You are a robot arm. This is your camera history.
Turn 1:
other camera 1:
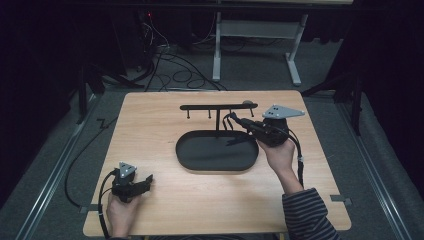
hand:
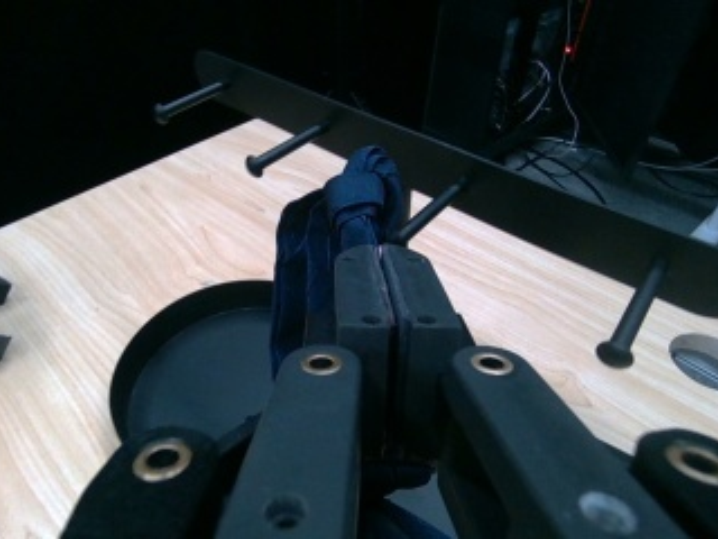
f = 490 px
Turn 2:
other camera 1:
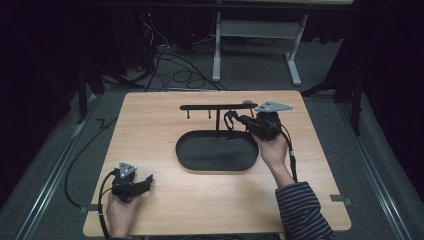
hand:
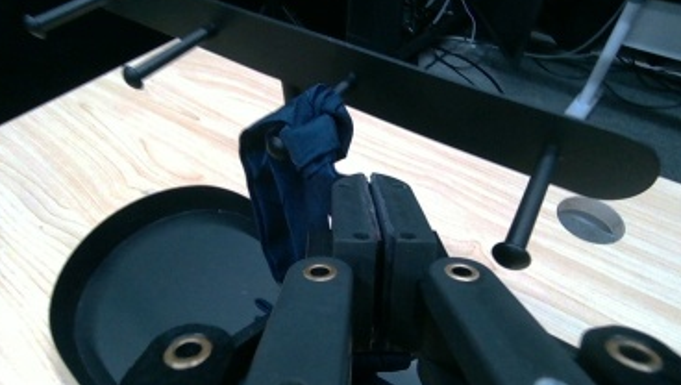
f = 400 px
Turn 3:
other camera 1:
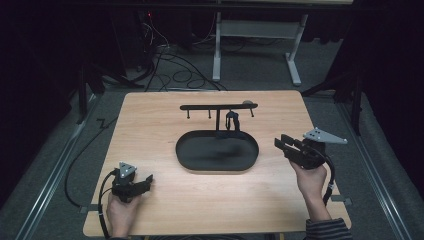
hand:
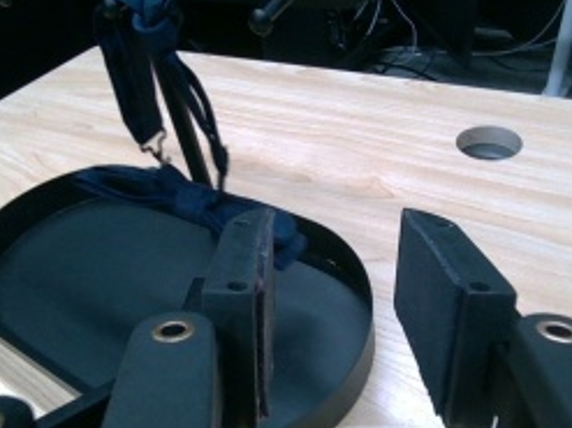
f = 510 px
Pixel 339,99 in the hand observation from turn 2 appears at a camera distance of 109 mm.
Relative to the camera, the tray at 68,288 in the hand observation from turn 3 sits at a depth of 344 mm.
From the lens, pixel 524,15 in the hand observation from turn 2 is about 1353 mm away.
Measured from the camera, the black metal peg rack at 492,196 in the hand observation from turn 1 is 170 mm away.
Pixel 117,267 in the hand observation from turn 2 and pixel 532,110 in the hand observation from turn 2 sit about 304 mm from each other.
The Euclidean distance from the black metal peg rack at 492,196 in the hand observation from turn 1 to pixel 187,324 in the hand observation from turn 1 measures 269 mm.
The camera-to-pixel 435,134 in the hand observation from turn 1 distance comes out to 1473 mm.
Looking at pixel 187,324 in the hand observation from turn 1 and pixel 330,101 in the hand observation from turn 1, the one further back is pixel 187,324 in the hand observation from turn 1.
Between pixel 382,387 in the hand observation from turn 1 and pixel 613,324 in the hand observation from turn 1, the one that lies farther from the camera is pixel 613,324 in the hand observation from turn 1.
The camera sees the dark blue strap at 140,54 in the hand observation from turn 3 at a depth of 219 mm.
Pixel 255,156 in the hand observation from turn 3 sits 434 mm from the camera.
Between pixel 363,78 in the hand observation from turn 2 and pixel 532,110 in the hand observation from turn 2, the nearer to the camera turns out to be pixel 532,110 in the hand observation from turn 2.
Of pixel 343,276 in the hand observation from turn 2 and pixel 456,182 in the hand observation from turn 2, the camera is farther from pixel 456,182 in the hand observation from turn 2.
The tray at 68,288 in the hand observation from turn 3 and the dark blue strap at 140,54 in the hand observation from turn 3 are 193 mm apart.
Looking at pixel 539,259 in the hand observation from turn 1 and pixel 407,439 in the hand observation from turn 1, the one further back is pixel 539,259 in the hand observation from turn 1.
